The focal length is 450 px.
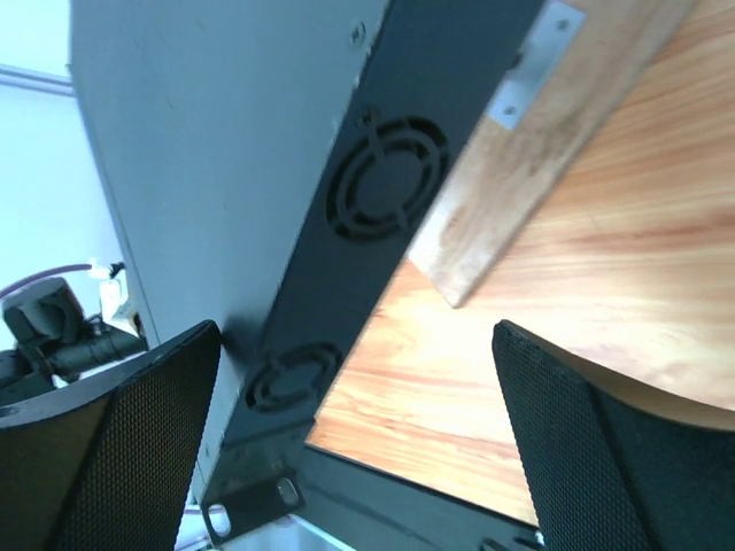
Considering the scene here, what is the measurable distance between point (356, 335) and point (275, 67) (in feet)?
0.29

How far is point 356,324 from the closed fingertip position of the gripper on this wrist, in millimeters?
4

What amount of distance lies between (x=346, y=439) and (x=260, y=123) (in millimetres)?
577

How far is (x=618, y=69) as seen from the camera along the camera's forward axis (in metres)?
0.33

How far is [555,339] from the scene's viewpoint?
1.275 feet

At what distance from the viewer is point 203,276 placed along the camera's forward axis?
163mm

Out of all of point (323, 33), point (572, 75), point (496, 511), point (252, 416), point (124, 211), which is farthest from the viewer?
point (496, 511)

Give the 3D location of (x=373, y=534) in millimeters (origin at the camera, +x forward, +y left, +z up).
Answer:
(587, -15, -347)

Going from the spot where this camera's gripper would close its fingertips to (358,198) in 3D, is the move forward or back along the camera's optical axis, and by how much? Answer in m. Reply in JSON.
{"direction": "back", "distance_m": 0.038}

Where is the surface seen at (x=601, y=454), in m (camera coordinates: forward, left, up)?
(0.083, -0.045, -0.034)

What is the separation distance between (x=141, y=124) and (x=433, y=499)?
1.562ft

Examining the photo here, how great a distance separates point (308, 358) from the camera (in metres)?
0.15

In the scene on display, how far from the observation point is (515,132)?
0.39 metres

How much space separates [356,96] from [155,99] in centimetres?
15.0

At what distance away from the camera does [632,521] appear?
7.4 cm

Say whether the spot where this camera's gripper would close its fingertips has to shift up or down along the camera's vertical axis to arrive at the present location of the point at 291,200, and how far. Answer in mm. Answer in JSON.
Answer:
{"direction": "up", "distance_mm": 39}

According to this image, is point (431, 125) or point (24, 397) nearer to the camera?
point (431, 125)

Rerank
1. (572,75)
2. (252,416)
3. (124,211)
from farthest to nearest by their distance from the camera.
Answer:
1. (572,75)
2. (124,211)
3. (252,416)

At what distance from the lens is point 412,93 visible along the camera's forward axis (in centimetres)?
9.7

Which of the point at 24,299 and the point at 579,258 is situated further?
the point at 24,299

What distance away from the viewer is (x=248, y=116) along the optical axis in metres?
0.13

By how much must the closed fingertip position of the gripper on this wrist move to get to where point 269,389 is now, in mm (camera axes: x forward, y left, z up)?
(2, 30, -19)

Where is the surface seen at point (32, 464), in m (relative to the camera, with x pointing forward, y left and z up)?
(0.066, 0.049, -0.029)

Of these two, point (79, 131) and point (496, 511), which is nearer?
point (496, 511)

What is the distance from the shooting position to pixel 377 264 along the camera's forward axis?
0.14 metres

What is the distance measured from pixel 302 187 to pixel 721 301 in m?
0.32

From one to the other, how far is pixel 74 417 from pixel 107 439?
0.41 inches
